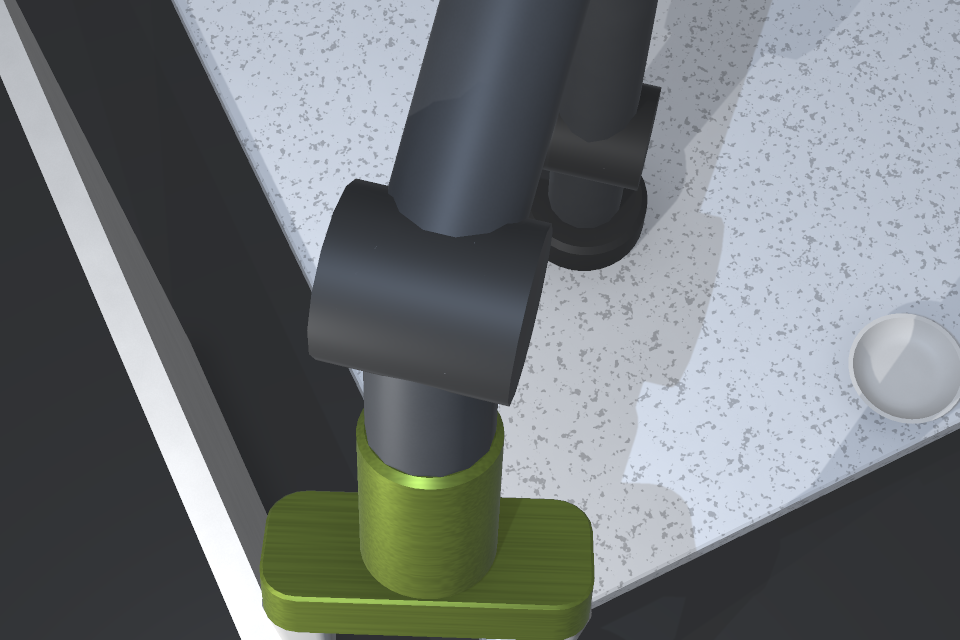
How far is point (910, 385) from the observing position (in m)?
1.039

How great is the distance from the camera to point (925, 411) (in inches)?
40.46

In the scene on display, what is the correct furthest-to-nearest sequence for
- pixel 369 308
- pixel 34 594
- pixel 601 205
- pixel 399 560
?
pixel 34 594 → pixel 601 205 → pixel 399 560 → pixel 369 308

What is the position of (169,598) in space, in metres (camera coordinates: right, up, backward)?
(-0.361, -0.324, -1.830)

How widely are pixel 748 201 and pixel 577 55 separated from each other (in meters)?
0.265

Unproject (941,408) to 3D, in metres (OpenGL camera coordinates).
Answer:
(0.300, -0.057, -1.023)

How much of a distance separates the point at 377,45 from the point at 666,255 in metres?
0.262

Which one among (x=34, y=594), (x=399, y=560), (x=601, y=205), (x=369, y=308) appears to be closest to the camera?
(x=369, y=308)

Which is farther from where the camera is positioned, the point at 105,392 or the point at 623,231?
the point at 105,392

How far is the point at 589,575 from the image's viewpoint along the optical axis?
2.093 feet

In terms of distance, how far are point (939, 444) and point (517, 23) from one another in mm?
1502

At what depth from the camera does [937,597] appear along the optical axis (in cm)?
182.5

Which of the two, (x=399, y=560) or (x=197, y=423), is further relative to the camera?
(x=197, y=423)

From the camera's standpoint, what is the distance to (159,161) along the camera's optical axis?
203.6 cm

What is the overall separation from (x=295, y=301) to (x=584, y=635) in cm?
54.3

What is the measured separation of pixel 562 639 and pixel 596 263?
0.452m

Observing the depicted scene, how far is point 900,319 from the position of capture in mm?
1045

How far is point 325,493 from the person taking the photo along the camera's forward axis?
26.12 inches

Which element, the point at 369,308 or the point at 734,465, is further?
the point at 734,465

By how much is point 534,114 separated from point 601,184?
1.544 ft

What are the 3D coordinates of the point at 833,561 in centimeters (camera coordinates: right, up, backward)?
(41.3, -28.2, -184.1)

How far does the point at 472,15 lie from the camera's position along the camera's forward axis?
515 millimetres

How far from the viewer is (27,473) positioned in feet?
6.187
